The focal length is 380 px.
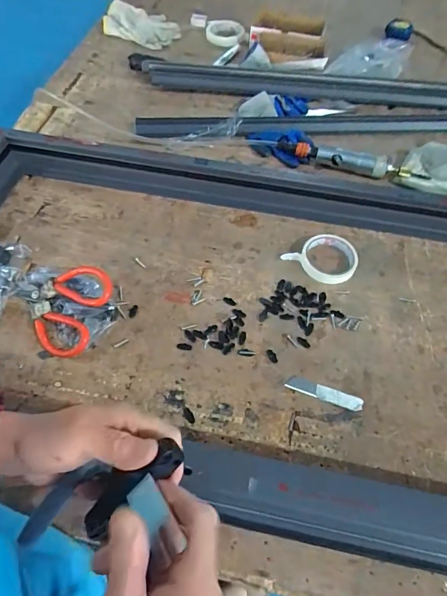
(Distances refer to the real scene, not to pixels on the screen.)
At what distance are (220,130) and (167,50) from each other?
376 millimetres

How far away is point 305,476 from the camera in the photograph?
1.332 feet

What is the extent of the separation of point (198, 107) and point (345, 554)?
2.874ft

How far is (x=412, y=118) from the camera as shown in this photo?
2.797 feet

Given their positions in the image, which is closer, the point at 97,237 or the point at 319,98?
the point at 97,237

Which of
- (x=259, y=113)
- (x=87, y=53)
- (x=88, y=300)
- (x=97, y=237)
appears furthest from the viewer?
(x=87, y=53)

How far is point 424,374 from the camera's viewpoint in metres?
0.538

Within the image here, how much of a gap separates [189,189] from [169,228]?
0.104 metres

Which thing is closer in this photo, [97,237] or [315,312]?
[315,312]

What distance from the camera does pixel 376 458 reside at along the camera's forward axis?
0.479 m

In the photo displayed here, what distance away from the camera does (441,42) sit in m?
1.030

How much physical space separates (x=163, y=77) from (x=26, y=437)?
86.0 centimetres

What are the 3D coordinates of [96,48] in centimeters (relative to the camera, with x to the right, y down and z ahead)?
(-33.4, -65.5, 98.6)

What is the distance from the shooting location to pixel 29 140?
68.9 cm

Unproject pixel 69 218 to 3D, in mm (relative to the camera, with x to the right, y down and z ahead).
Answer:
(-278, -144, 678)

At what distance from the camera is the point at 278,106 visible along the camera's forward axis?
85.0 centimetres

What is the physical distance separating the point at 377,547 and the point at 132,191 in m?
0.669

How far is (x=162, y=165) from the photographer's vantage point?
680mm

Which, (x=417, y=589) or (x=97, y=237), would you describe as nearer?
(x=417, y=589)

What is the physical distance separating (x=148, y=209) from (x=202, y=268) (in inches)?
6.76

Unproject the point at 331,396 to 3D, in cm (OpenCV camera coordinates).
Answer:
(14.8, 13.5, 51.6)

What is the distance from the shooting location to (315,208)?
70.7 centimetres

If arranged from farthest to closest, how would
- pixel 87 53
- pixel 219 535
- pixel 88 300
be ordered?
1. pixel 87 53
2. pixel 88 300
3. pixel 219 535
